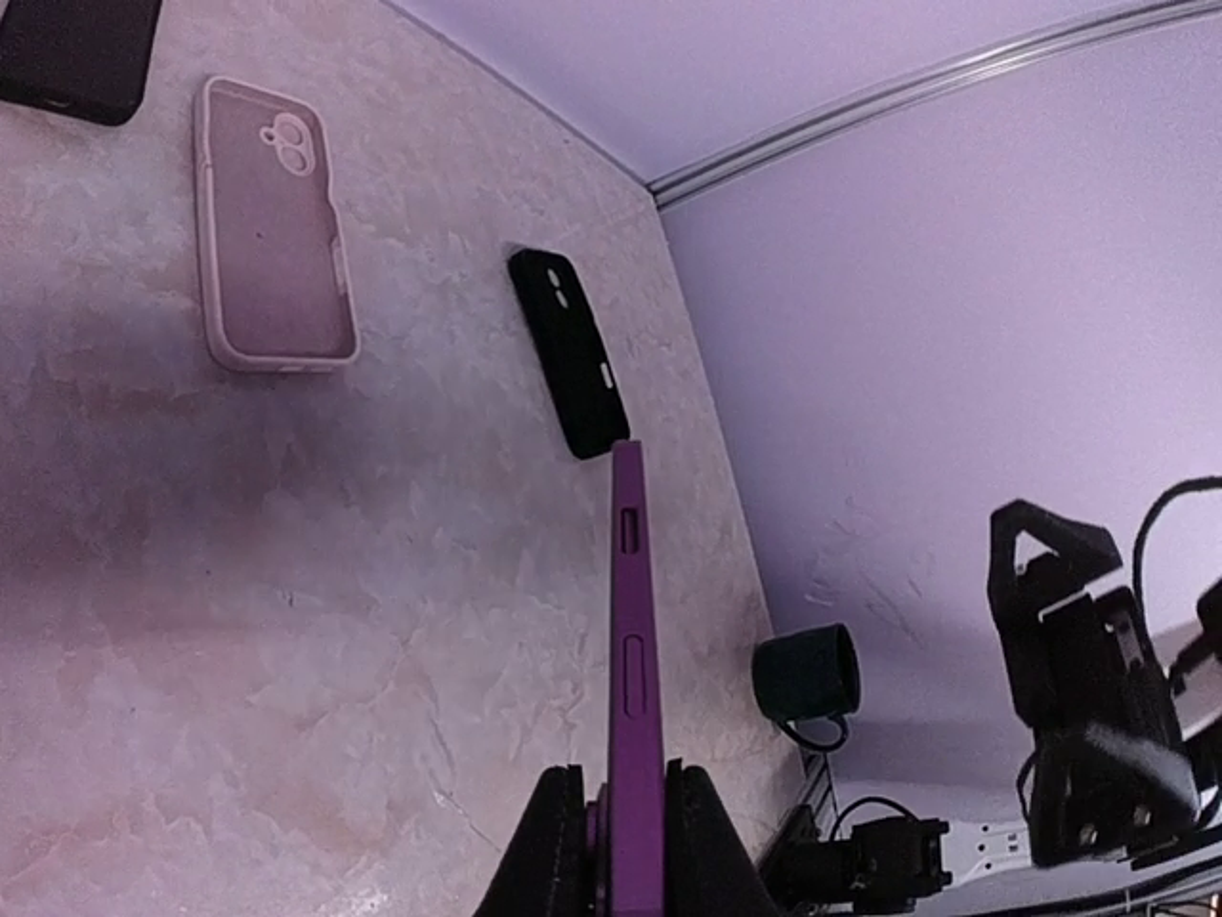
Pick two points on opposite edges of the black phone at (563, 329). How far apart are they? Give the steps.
Real size ≈ 15.4 cm
Edge pixels: (537, 251), (605, 452)
Size in pixels = √((605 - 537)² + (452 - 251)²) = 212 px
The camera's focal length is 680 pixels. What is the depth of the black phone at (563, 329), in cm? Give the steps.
Distance from the camera = focal length · real size / size in pixels = 680 · 15.4 / 212 = 49.4 cm
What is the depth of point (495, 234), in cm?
44.2
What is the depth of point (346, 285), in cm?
29.3
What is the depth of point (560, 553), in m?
0.404
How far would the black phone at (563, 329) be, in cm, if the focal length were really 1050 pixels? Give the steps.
Distance from the camera = focal length · real size / size in pixels = 1050 · 15.4 / 212 = 76.3 cm
